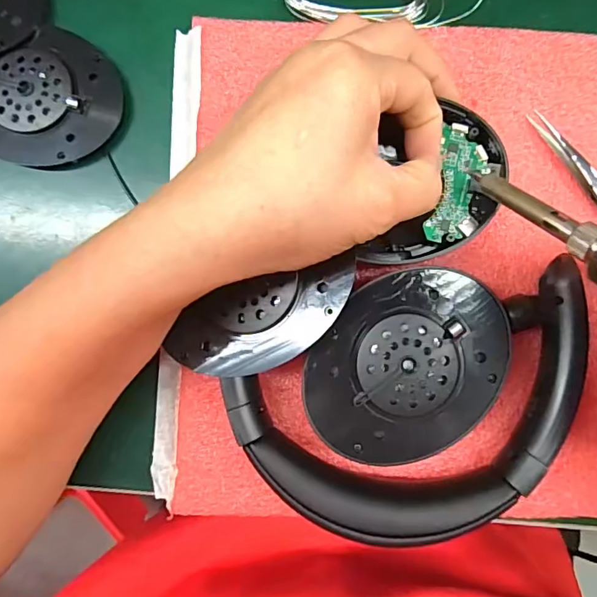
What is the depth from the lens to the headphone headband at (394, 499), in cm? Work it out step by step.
Edge pixels: (236, 442), (588, 314)
Actual size across the line of sight: about 16.4 cm
Size in the image = sqrt((588 - 236)^2 + (442 - 314)^2) = 375 px
Focal length: about 480 px
Depth = focal length * actual size / size in the image = 480 * 16.4 / 375 = 21.0 cm
